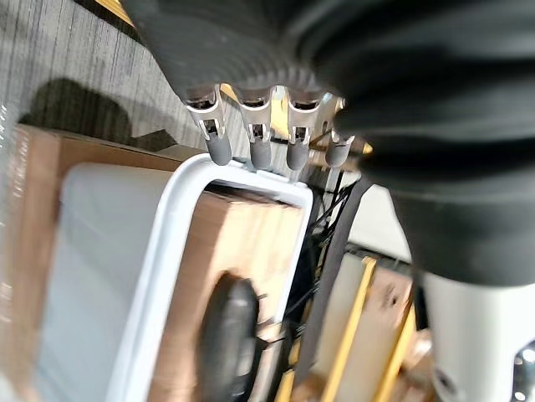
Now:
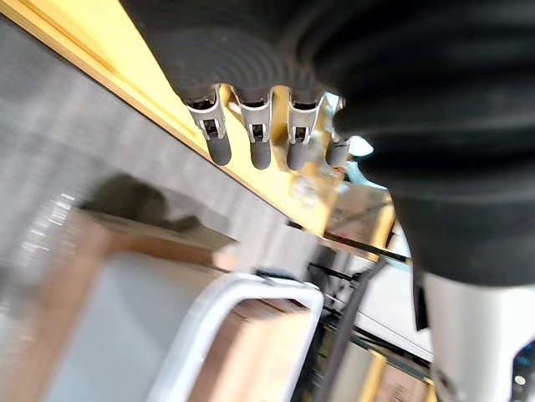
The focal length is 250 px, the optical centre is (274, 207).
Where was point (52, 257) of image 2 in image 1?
[3, 182]
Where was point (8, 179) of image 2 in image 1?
out of view
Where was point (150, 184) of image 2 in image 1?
[101, 91]
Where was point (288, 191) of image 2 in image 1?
hidden
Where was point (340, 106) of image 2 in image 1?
on the gripper
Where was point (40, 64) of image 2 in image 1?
out of view
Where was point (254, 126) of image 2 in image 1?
on the gripper
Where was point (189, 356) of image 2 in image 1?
[167, 241]
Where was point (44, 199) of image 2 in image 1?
out of view
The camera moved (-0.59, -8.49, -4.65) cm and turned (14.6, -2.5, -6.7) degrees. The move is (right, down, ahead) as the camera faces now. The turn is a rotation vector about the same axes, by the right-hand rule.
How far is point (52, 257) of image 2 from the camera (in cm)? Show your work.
Match in image 1: (3, 182)
Lens distortion: small
With the camera's turn undone = (3, 182) rotated by (-14.6, 2.5, 6.7) degrees = (29, 216)
Parallax in y = 216 - 257 = -41 px
Pixels from centre = 216 - 207 = 9 px
Depth = (focal length * move down - pixels from centre * move ahead) / parallax = (250 * (-8.49) - 9 * (-4.65)) / (-41) = (-2122.5 - (-41.85)) / (-41) = -2080.65 / (-41) = 50.7 cm
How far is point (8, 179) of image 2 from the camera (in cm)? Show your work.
Match in image 1: out of view, so can't triangulate
Depth by eye ≈ 43.1 cm
